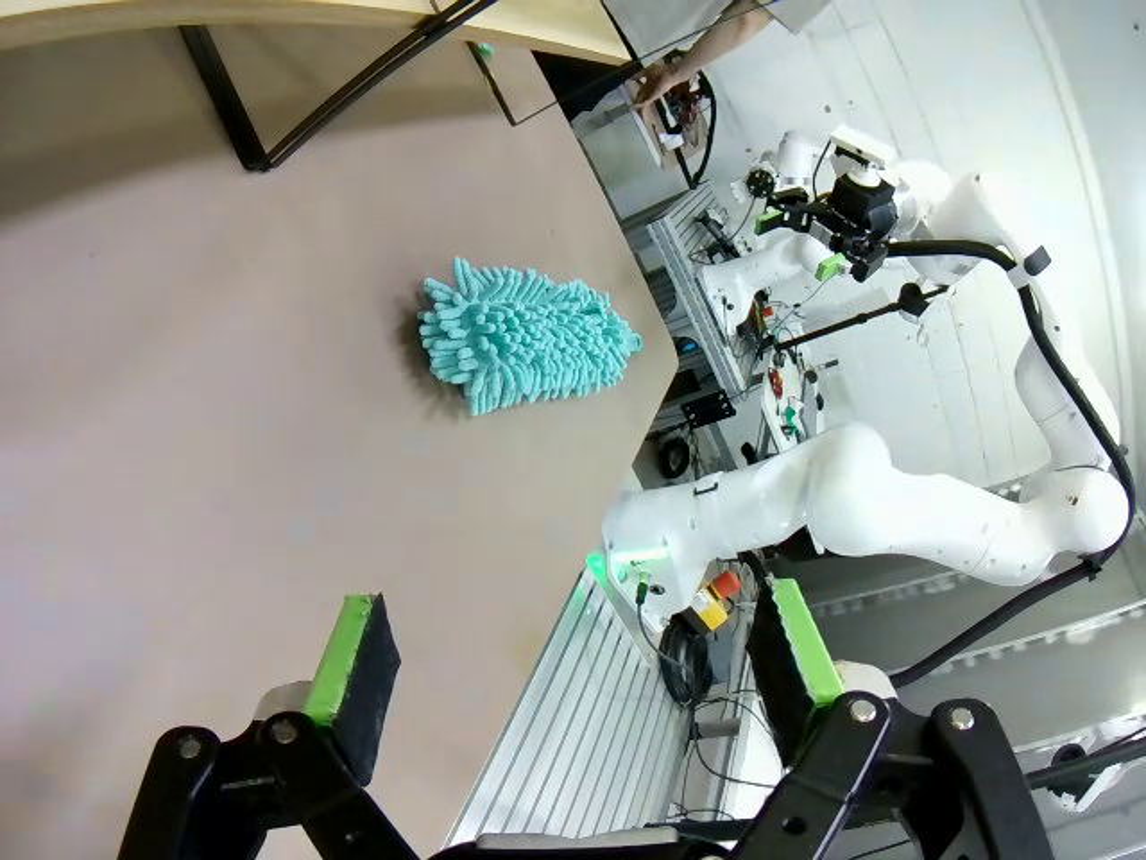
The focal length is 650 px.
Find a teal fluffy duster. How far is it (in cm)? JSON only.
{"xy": [511, 335], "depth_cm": 49.7}
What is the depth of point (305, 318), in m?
0.370
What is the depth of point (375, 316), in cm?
42.5
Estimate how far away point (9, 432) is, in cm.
20.1
